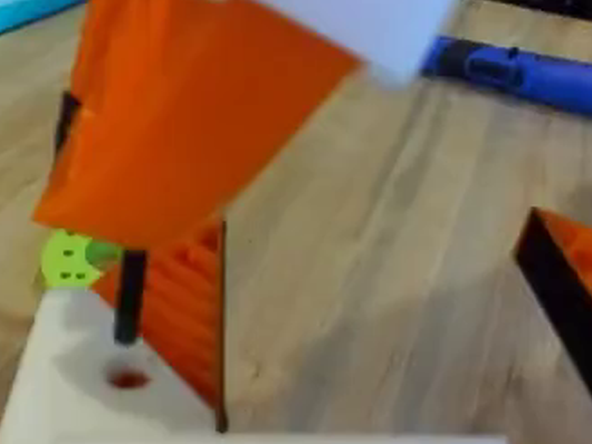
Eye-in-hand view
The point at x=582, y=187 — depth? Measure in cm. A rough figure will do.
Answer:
Around 56 centimeters.
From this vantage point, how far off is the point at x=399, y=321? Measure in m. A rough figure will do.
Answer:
Around 0.41 meters.
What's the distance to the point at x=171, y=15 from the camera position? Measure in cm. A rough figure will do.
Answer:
Around 7 centimeters.
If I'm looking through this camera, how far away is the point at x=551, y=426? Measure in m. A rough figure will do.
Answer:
Around 0.36 meters.
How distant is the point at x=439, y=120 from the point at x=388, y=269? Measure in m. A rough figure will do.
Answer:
Around 0.22 meters.
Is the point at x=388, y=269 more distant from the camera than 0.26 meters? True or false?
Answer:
True.
